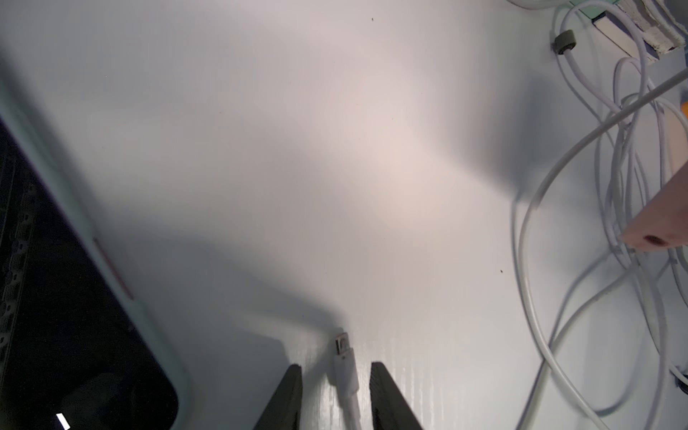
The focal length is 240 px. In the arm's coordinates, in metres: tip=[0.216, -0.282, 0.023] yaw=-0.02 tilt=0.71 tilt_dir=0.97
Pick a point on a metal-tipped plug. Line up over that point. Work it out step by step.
Metal-tipped plug: at (341, 344)
Going straight down, the gripper lands at: (327, 357)
Error right in the image: about 0.005 m
Error up in the image: about 0.004 m
Image right, in the arm's axes = (cos(yaw), sin(yaw)) = (cos(-0.02), sin(-0.02)) = (1.000, -0.020)
Image up, in the arm's axes = (-sin(yaw), cos(yaw)) = (0.020, 1.000)
Move = error right * image right + error up * image up = 0.005 * (1.000, -0.020) + 0.004 * (0.020, 1.000) = (0.005, 0.004) m
New position = tip + move = (0.216, -0.282) + (0.005, 0.004) = (0.221, -0.278) m
Length of the move = sqrt(0.005^2 + 0.004^2) = 0.006 m
Lined up before the move (within 0.02 m)? 0.006 < 0.02, so yes
